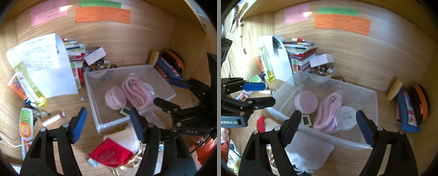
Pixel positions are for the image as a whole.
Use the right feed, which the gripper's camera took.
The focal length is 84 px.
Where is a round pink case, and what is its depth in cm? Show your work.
Location: (306, 102)
Edges: (300, 92), (311, 113)
Apparent size = √((311 − 300)² + (113 − 92)²) = 24 px
Real size ≈ 6.0 cm
Distance from the camera = focal length × real size ÷ apparent size = 84 × 6.0 ÷ 24 = 21.0 cm
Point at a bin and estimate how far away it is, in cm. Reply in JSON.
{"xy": [375, 108], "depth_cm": 17.6}
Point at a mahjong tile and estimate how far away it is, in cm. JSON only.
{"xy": [306, 120], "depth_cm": 20.1}
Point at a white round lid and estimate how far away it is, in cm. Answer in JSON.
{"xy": [348, 117], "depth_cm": 20.0}
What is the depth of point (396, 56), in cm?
21.6
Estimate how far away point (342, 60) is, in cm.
32.1
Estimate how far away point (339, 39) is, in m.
0.268
